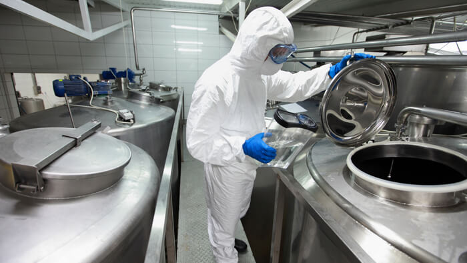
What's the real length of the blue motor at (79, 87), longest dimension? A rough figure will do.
1 foot

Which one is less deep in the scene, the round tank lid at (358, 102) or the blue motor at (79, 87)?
the round tank lid

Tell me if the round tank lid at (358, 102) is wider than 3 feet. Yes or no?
no

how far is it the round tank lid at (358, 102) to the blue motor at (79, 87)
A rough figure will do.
5 feet

